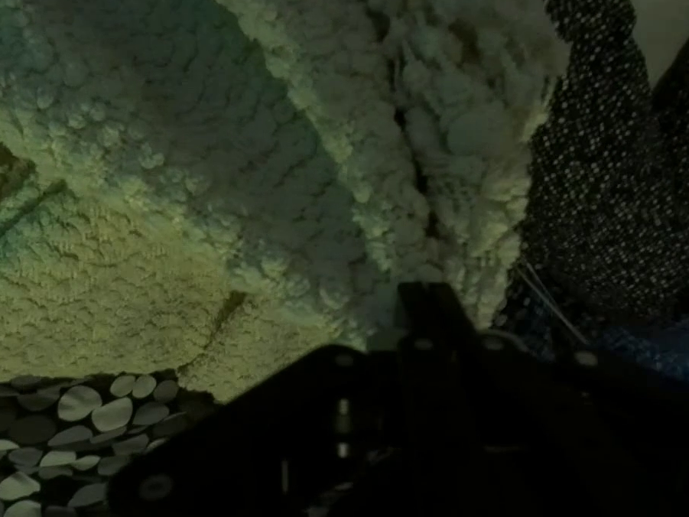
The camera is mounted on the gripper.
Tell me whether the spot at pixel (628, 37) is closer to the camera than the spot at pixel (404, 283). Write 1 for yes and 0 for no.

0

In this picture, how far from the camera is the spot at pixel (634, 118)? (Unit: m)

0.512

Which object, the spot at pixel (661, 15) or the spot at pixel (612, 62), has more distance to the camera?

spot at pixel (661, 15)

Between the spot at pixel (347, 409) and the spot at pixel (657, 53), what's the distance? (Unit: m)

0.636

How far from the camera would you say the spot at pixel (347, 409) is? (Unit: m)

0.118

